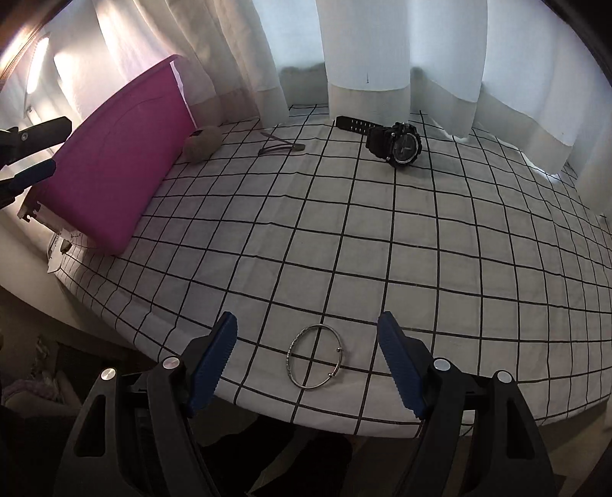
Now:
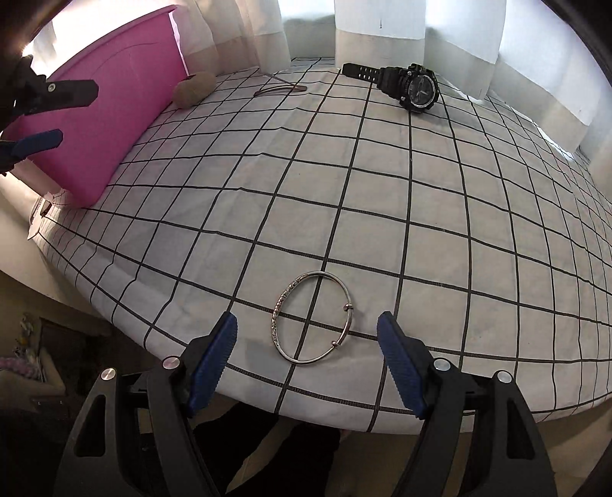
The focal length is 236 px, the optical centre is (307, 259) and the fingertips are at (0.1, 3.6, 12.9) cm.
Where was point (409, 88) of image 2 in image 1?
[393, 148]
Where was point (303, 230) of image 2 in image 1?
[306, 292]
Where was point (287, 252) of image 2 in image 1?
[295, 309]
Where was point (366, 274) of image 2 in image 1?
[353, 325]
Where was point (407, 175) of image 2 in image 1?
[389, 238]
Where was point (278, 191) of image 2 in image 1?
[286, 259]
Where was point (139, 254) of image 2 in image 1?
[175, 306]
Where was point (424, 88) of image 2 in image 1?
[407, 145]
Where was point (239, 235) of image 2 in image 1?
[258, 296]
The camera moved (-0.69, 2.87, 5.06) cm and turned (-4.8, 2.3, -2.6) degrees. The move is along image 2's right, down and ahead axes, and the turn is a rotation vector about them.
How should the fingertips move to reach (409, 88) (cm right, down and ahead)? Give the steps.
Match in image 1: (393, 148)
Lens distortion: too large to triangulate
Depth by eye ≈ 16.5 cm
Right of the camera ≈ 9.7 cm
Down from the camera ≈ -16.4 cm
From the fingertips = (right, down, depth) - fingertips = (9.7, -16.4, 16.5) - (0.1, 3.6, 12.9) = (9.6, -20.0, 3.6) cm
Is that point where the fingertips would close? no
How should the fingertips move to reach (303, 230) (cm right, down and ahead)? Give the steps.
Match in image 1: (306, 292)
Lens distortion: small
Corrected for the turn = (306, 292) rotated by (4.8, -2.3, 2.6) degrees = (296, 272)
Shift in y = 272 - 230 = 42 px
Pixels from centre = 272 - 259 = 13 px
Depth = (focal length · move down - pixels from centre · move ahead) / shift = (236 · 2.87 - 13 · 5.06) / 42 = (677.32 - 65.78) / 42 = 611.54 / 42 = 14.6 cm
Right of the camera = (x - centre x) · depth / focal length = (303 - 307) · 14.6 / 236 = -0.2 cm
Down from the camera = (y - centre y) · depth / focal length = (230 - 259) · 14.6 / 236 = -1.8 cm
From the fingertips = (right, down, depth) - fingertips = (-0.2, -1.8, 14.6) - (0.1, 3.6, 12.9) = (-0.3, -5.4, 1.7) cm
Is that point where the fingertips would close? no
